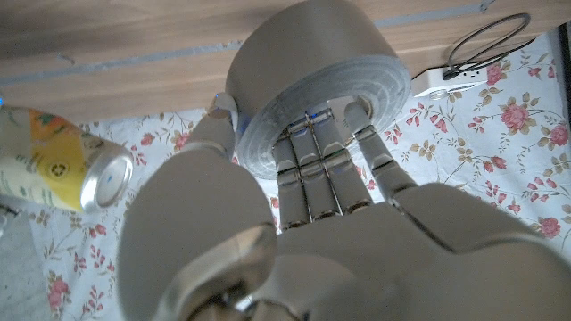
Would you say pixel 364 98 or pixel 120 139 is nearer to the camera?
pixel 364 98

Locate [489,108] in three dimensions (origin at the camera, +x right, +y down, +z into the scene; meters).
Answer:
(0.551, -0.152, 0.535)

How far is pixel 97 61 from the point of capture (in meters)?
0.31

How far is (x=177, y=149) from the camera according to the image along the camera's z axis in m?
0.57

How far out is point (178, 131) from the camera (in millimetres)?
567

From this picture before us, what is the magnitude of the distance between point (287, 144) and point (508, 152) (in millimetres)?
724

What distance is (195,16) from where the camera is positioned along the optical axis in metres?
0.24

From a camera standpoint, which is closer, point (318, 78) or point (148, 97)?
point (318, 78)

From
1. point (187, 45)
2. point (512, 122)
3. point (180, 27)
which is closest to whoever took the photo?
point (180, 27)

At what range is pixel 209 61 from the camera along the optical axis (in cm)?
34.3

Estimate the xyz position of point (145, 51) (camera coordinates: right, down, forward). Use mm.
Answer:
(-210, -163, 296)

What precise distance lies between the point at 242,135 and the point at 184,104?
0.50 meters

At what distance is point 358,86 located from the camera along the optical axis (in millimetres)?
103

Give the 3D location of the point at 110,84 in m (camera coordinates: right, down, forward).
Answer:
(-0.335, -0.150, 0.377)

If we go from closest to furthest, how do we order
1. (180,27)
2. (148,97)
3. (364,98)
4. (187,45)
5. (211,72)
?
(364,98)
(180,27)
(187,45)
(211,72)
(148,97)

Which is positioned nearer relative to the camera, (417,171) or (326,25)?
(326,25)

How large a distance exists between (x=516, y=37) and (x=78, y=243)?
3.964 feet

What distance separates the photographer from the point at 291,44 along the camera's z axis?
0.10 meters

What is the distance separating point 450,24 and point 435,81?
183 mm

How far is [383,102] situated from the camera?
11.9 cm

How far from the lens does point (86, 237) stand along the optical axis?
0.61 meters

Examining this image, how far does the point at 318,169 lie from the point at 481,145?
26.41 inches

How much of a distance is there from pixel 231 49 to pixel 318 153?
28.2 centimetres
